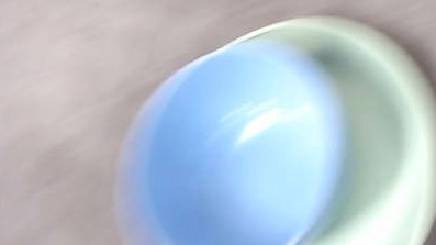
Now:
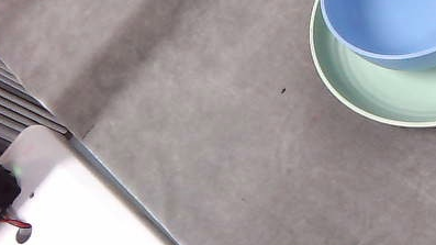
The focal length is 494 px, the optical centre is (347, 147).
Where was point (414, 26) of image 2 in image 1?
[266, 195]
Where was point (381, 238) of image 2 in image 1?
out of view
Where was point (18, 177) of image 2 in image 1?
out of view
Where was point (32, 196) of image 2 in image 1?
out of view
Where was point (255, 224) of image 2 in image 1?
out of view
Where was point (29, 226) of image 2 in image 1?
out of view
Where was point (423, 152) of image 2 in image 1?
out of view
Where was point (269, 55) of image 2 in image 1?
out of view
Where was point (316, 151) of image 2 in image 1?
out of view
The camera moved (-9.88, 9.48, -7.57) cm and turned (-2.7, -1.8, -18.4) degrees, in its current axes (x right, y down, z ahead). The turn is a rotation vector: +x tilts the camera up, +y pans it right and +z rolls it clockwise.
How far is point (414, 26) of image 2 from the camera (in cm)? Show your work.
In image 1: (266, 195)
Lens distortion: small
Corrected for the turn = (266, 195) rotated by (2.7, 1.8, 18.4) degrees = (275, 146)
Disparity in x = 275 - 414 = -139 px
Pixels from centre = 275 - 347 = -72 px
Depth = (focal length · move right - pixels from centre · move ahead) / disparity = (494 · (-9.88) - (-72) · (-7.57)) / (-139) = (-4880.72 - 545.04) / (-139) = -5425.76 / (-139) = 39.0 cm
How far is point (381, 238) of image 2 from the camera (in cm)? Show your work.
In image 1: out of view, so can't triangulate
Depth ≈ 34.6 cm
